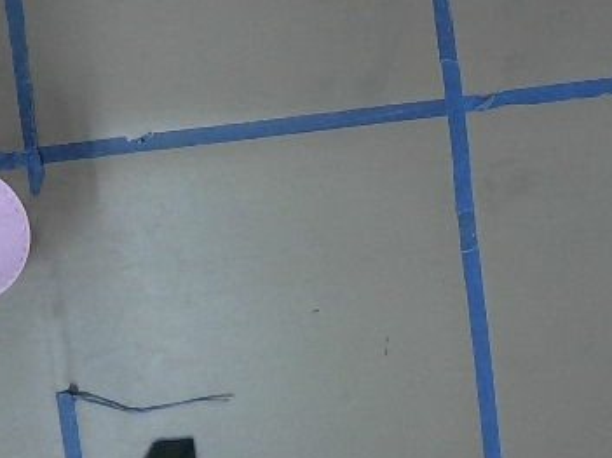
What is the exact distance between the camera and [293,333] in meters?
0.486

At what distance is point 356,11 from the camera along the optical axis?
1.500 ft

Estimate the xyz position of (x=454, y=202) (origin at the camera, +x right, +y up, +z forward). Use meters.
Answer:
(0.086, 0.015, 0.467)

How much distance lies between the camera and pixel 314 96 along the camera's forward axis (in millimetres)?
466

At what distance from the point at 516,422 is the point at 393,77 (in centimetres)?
21.6

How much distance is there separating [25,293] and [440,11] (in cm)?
29.3

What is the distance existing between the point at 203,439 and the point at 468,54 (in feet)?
0.904

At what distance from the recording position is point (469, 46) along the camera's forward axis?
454 mm

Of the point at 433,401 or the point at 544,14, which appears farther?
the point at 433,401

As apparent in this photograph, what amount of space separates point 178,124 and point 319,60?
0.090 metres

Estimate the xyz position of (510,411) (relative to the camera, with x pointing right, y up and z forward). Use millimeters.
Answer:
(121, -108, 481)

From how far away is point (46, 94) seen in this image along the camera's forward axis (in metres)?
0.480

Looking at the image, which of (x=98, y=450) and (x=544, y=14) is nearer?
(x=544, y=14)

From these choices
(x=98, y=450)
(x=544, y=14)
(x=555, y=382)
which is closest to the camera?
(x=544, y=14)

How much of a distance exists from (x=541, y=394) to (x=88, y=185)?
0.293m

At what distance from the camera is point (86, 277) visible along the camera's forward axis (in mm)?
493

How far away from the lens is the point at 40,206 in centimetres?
49.0

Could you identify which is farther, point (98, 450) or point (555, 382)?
point (98, 450)

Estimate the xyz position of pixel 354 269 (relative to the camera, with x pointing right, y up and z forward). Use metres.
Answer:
(0.029, -0.023, 0.478)

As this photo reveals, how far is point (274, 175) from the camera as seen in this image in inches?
18.69

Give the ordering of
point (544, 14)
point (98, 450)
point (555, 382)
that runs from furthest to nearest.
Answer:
point (98, 450) > point (555, 382) > point (544, 14)

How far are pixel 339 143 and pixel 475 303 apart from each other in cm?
12.3

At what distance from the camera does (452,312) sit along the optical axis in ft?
1.562
